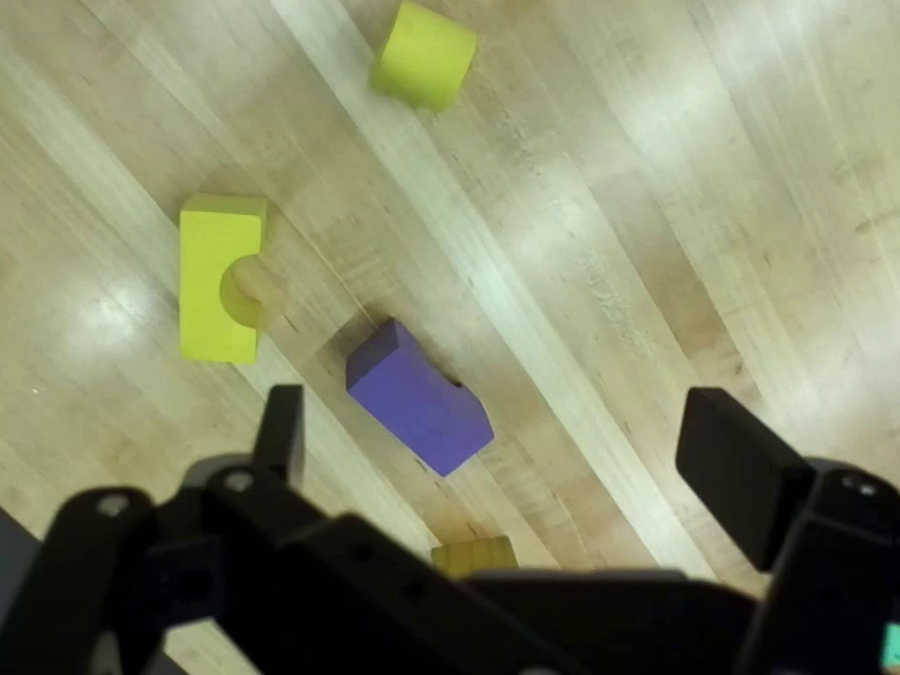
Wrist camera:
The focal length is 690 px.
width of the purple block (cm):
4.0
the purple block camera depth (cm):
34.9
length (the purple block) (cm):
8.5
